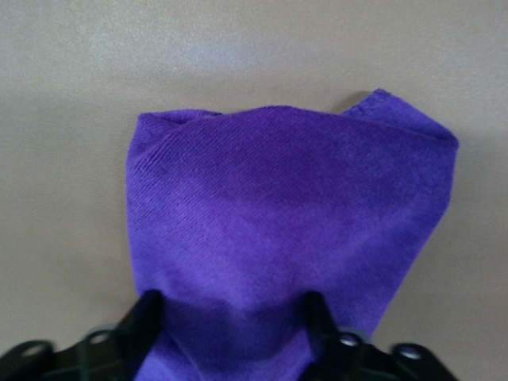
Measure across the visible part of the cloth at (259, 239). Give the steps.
True span ≈ 12.9 cm
Edge pixels: (130, 247), (432, 229)
Span in pixels = √((432 − 130)² + (247 − 229)²) = 303 px
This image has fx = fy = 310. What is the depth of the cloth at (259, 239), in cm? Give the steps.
Distance from the camera = focal length × true span ÷ span in pixels = 310 × 12.9 ÷ 303 = 13.2 cm
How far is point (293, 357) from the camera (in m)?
0.137
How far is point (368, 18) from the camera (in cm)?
12.0
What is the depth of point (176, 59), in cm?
12.7
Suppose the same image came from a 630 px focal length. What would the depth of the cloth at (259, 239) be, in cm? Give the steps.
Distance from the camera = focal length × true span ÷ span in pixels = 630 × 12.9 ÷ 303 = 26.8 cm
